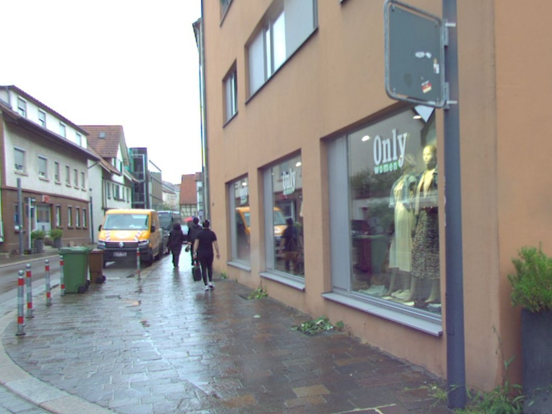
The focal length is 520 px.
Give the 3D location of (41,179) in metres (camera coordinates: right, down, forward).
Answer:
(-14.47, -1.63, 32.93)

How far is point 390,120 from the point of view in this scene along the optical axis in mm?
5887

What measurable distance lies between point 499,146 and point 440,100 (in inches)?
24.2

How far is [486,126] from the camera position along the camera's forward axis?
4019 mm

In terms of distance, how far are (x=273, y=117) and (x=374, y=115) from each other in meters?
4.11

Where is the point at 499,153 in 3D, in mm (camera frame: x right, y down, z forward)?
(1701, -395, 3888)

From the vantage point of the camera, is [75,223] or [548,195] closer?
[548,195]

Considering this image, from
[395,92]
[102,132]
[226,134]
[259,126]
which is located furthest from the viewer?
[102,132]

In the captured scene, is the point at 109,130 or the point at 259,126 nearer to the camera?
the point at 259,126

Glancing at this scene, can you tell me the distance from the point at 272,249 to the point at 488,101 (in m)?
7.18

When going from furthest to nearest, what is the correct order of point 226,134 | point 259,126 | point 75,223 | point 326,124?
point 75,223, point 226,134, point 259,126, point 326,124

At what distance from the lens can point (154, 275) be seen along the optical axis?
715 inches

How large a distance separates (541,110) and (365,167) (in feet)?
10.3

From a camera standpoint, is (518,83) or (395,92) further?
(518,83)

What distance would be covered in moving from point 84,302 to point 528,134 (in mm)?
10425

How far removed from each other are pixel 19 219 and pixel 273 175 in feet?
76.3

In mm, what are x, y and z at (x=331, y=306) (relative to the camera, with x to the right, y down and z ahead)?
(791, 1362, 7259)

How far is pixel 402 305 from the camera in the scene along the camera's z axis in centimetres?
616

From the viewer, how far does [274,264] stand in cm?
1059

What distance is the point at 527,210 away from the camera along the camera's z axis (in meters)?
3.87

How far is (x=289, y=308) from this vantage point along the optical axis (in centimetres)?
918

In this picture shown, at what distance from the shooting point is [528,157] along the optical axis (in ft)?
12.8

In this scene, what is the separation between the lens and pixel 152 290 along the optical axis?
13632mm
